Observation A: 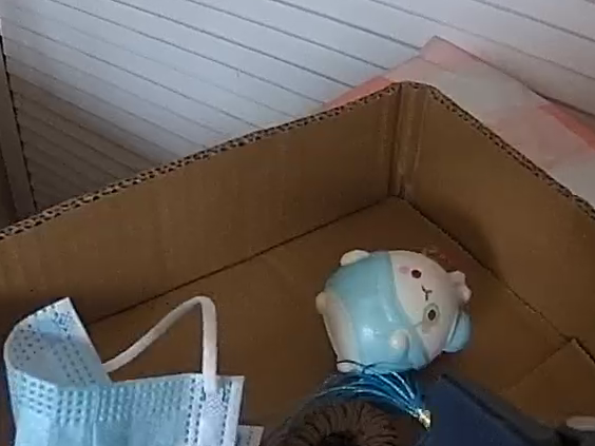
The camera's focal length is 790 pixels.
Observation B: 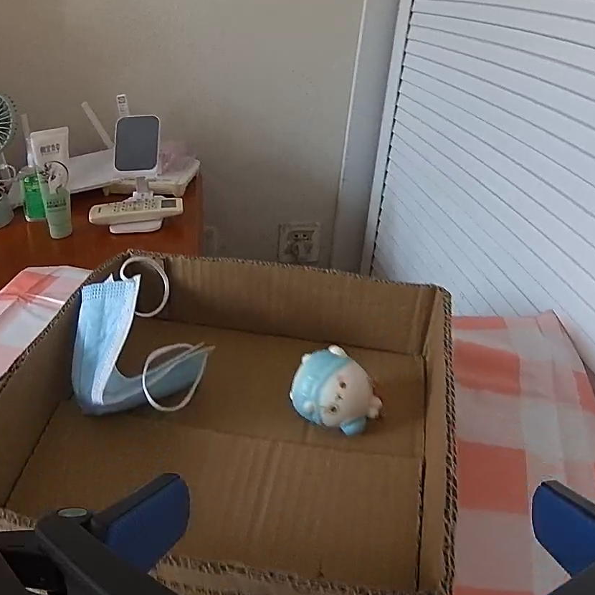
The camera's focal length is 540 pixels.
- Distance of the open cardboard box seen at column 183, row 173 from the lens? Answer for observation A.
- 29.7 cm.
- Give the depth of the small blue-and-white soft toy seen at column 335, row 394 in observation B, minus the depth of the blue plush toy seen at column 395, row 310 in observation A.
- 6.1 cm.
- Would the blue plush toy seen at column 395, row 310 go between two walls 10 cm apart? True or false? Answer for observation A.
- True.
